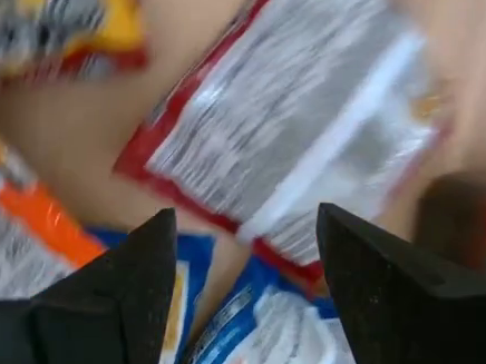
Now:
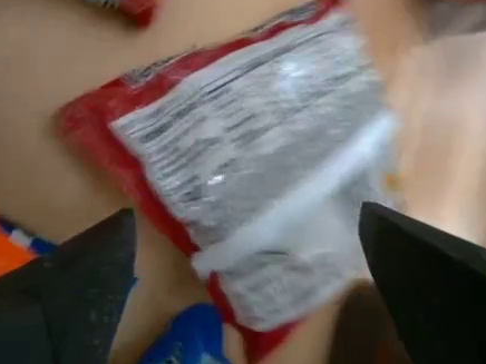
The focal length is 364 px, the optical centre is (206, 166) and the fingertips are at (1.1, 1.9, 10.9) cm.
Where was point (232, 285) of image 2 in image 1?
[273, 241]
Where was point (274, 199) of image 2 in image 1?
[281, 182]
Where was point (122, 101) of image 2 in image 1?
[148, 142]
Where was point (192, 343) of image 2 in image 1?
[257, 283]
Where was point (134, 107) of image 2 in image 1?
[158, 143]
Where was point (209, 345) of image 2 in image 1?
[271, 281]
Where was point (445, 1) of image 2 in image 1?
out of view
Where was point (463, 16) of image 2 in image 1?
out of view
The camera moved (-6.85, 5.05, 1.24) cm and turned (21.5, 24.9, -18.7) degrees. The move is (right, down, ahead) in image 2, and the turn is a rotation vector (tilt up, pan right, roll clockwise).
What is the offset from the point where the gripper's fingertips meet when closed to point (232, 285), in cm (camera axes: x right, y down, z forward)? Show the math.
In image 1: (273, 241)
Lens distortion: small
Without the rotation = (273, 241) rotated by (-21.5, -24.9, 18.7) degrees = (50, 403)
Shift in x = 50 − 232 = -182 px
Pixels from centre = 50 − 206 = -156 px
Depth = (focal length × move right − pixels from centre × move ahead) ÷ shift = (364 × (-6.85) − (-156) × 1.24) ÷ (-182) = (-2493.4 − (-193.44)) ÷ (-182) = -2299.96 ÷ (-182) = 12.6 cm
Right of the camera = (x − centre x) × depth ÷ focal length = (232 − 206) × 12.6 ÷ 364 = 0.9 cm
Down from the camera = (y − centre y) × depth ÷ focal length = (285 − 166) × 12.6 ÷ 364 = 4.1 cm
From the fingertips = (right, down, depth) − fingertips = (0.9, 4.1, 12.6) − (1.1, 1.9, 10.9) = (-0.2, 2.2, 1.7) cm
Between the fingers? no
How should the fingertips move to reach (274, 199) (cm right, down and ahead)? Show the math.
In image 1: (281, 182)
Lens distortion: small
Without the rotation = (281, 182) rotated by (-21.5, -24.9, 18.7) degrees = (85, 328)
Shift in x = 85 − 274 = -189 px
Pixels from centre = 85 − 206 = -121 px
Depth = (focal length × move right − pixels from centre × move ahead) ÷ shift = (364 × (-6.85) − (-121) × 1.24) ÷ (-189) = (-2493.4 − (-150.04)) ÷ (-189) = -2343.36 ÷ (-189) = 12.4 cm
Right of the camera = (x − centre x) × depth ÷ focal length = (274 − 206) × 12.4 ÷ 364 = 2.3 cm
Down from the camera = (y − centre y) × depth ÷ focal length = (199 − 166) × 12.4 ÷ 364 = 1.1 cm
From the fingertips = (right, down, depth) − fingertips = (2.3, 1.1, 12.4) − (1.1, 1.9, 10.9) = (1.2, -0.8, 1.5) cm
Between the fingers? no
